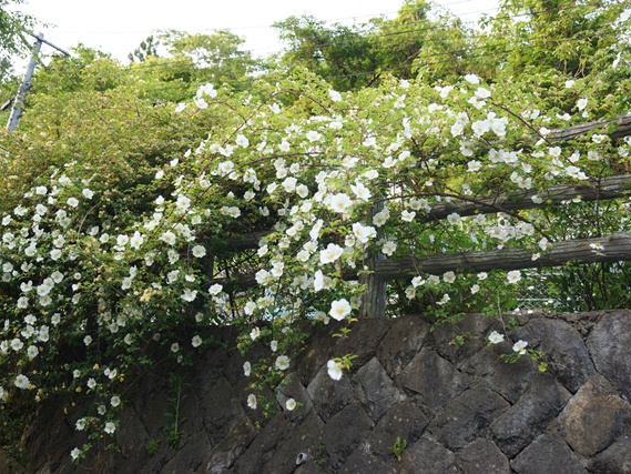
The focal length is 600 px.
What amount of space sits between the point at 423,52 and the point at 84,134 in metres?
9.95

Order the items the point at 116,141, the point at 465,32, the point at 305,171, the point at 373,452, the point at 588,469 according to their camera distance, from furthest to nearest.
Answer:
the point at 465,32 → the point at 116,141 → the point at 305,171 → the point at 373,452 → the point at 588,469

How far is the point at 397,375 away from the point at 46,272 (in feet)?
7.28

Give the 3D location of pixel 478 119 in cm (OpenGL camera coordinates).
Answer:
(78, 56, -288)

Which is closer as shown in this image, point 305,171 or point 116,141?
point 305,171

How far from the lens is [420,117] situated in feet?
9.68

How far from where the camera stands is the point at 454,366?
267 cm

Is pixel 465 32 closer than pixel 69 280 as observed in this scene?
No

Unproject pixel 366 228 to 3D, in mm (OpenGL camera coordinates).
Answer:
(218, 38, -2581)

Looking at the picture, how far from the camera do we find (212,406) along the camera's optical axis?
3.51 metres

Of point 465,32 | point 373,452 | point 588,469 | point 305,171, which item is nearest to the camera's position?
point 588,469

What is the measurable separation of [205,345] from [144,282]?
649 millimetres

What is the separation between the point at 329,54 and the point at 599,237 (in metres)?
17.0

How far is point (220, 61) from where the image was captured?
2031 cm

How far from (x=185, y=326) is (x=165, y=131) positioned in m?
1.31

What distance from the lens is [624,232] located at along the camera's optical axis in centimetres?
279

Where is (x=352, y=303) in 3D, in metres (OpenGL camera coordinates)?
(0.19, -0.35, -3.19)

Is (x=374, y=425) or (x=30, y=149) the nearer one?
(x=374, y=425)

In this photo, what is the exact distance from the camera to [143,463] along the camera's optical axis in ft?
11.9

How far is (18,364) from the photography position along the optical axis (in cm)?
363

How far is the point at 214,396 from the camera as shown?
354cm

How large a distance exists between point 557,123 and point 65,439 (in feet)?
12.1

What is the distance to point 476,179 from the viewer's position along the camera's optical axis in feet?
9.75
